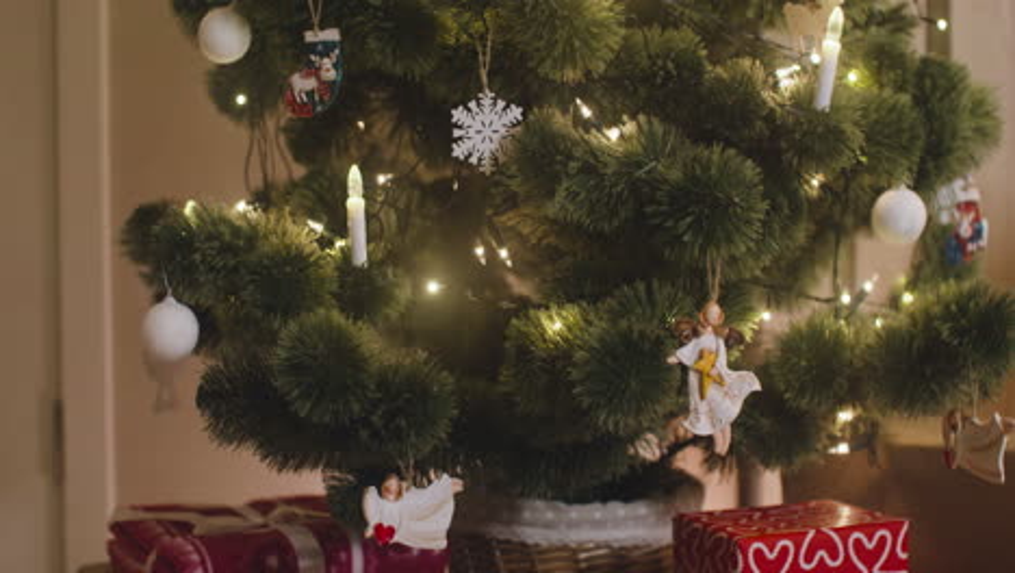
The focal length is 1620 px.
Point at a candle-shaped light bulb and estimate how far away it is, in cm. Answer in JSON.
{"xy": [356, 218], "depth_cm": 157.1}
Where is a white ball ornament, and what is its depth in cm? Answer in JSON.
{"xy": [170, 330], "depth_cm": 155.7}
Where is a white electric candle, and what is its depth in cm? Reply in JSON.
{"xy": [829, 59], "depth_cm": 154.2}
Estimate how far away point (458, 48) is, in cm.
163.1
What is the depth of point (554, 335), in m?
1.502
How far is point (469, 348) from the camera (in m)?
1.773
